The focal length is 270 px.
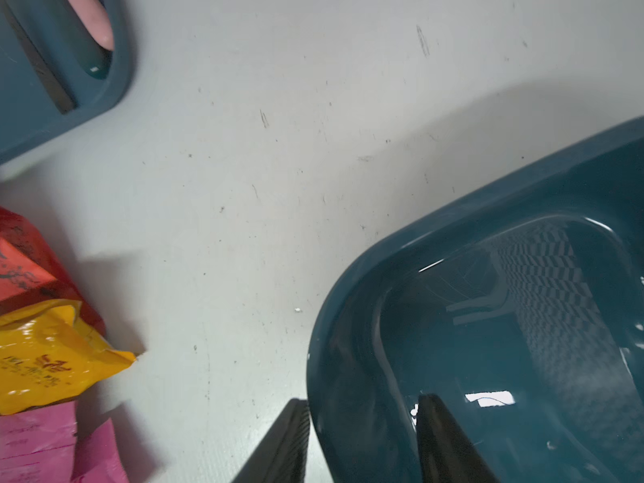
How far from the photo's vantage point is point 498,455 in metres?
0.13

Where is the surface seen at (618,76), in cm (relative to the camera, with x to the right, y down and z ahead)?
(15.0, -7.8, 12.9)

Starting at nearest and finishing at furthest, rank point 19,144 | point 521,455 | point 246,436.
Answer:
point 521,455, point 246,436, point 19,144

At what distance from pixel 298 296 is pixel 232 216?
62mm

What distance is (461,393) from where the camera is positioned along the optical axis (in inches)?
5.14

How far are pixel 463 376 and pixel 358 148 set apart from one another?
127 millimetres

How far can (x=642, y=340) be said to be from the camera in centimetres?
11.7

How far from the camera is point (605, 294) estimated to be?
0.398 feet

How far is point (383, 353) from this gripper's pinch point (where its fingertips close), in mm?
49

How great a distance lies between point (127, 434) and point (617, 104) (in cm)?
34.1

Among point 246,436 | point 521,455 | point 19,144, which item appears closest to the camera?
point 521,455

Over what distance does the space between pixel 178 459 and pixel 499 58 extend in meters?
0.29

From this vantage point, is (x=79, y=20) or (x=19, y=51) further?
(x=19, y=51)

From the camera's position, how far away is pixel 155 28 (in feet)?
0.60

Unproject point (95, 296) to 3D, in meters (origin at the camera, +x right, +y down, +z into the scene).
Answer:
(-0.153, 0.035, 0.194)

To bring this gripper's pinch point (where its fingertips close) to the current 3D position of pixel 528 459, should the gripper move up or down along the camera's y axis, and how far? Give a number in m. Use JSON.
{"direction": "down", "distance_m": 0.048}

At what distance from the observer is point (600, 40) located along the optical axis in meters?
0.13

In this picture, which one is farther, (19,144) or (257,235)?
(19,144)

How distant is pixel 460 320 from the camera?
0.432ft

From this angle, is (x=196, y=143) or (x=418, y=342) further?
(x=196, y=143)

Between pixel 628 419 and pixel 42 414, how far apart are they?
328mm

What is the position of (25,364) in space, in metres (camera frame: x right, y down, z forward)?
(-0.164, 0.064, 0.161)

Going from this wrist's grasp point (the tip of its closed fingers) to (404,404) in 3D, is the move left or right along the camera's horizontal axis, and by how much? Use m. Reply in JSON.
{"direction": "right", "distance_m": 0.031}

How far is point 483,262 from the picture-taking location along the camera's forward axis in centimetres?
13.1

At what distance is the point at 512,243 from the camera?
12.8cm

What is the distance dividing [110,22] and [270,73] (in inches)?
3.85

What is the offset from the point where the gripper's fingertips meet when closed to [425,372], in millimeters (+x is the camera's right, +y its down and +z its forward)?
(42, 9, 42)
